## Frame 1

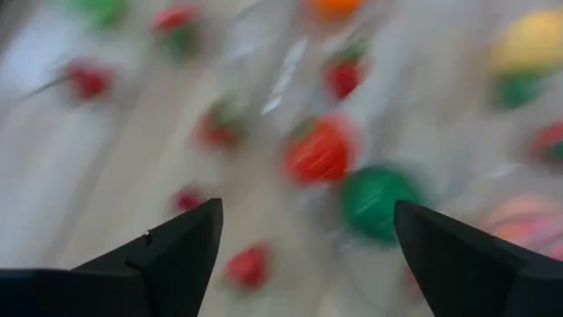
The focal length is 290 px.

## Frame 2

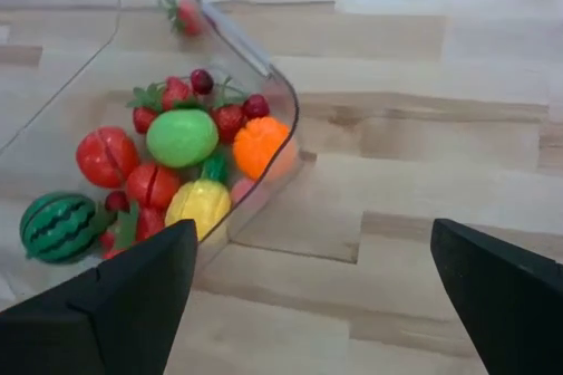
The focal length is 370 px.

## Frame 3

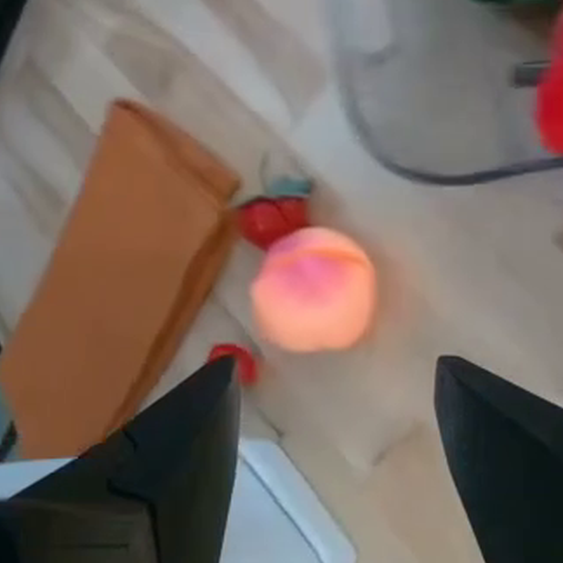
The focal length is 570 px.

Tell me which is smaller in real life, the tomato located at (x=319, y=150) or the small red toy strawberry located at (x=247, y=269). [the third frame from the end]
small red toy strawberry

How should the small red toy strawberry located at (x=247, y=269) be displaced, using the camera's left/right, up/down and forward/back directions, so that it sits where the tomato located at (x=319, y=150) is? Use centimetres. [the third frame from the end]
right: 5.1, up: 8.7 and back: 1.5

